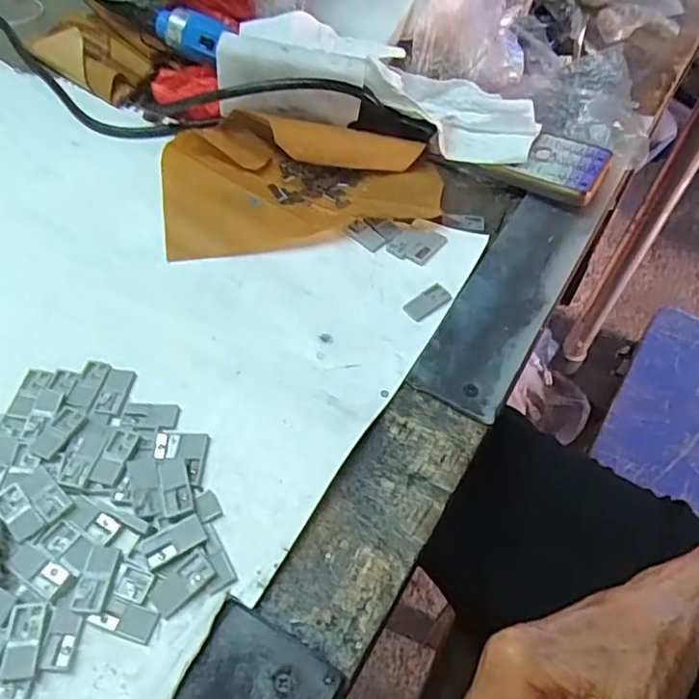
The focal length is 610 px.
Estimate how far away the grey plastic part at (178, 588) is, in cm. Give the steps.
Opposite edges: (154, 607), (209, 561)
Physical span ≈ 3.1 cm
Apparent span = √((209 − 154)² + (607 − 561)²) = 72 px
Depth = focal length × physical span ÷ apparent span = 610 × 3.1 ÷ 72 = 26.3 cm
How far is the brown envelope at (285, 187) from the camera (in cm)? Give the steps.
Opposite edges: (161, 190), (435, 166)
Physical span ≈ 18.8 cm
Apparent span = √((435 − 161)² + (190 − 166)²) = 275 px
Depth = focal length × physical span ÷ apparent span = 610 × 18.8 ÷ 275 = 41.7 cm
